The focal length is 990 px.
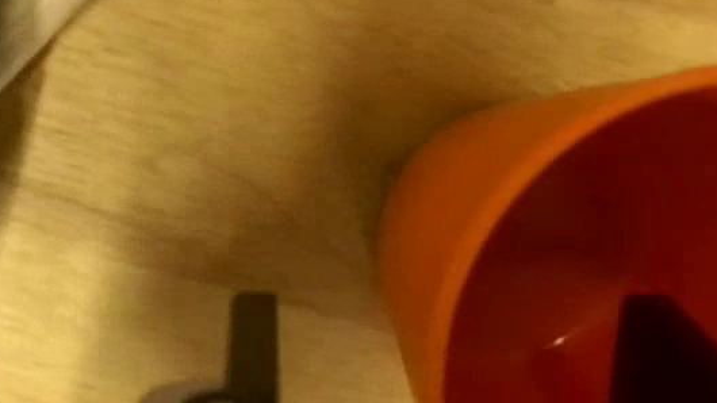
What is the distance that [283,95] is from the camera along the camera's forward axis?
0.660ft

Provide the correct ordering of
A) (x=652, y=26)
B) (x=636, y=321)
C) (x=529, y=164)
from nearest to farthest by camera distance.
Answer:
1. (x=529, y=164)
2. (x=636, y=321)
3. (x=652, y=26)

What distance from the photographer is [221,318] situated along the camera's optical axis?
0.678 feet

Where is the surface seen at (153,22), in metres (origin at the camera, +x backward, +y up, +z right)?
(-0.195, 0.035, -0.041)

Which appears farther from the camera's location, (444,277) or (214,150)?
(214,150)

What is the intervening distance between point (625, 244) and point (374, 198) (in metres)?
0.053

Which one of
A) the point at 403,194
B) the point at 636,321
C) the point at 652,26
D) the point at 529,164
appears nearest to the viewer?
the point at 529,164

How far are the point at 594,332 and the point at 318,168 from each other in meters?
0.069

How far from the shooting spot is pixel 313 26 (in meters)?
0.200

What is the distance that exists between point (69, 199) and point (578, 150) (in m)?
0.103

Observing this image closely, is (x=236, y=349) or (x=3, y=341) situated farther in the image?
(x=3, y=341)

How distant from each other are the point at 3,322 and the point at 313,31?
87 mm

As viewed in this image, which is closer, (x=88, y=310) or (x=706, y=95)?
(x=706, y=95)

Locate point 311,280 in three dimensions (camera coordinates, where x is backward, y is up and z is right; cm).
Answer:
(-20.9, -1.7, -1.0)

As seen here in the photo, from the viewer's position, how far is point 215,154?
0.659ft

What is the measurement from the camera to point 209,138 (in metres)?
0.200

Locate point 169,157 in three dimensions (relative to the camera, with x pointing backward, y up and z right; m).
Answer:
(-0.200, 0.009, -0.038)

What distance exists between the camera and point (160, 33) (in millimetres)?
195

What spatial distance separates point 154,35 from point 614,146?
9.2 cm

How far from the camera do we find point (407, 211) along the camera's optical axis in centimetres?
17.9

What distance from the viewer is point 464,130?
0.187 m

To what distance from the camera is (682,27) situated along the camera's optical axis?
0.213 m

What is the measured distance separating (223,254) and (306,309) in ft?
0.069
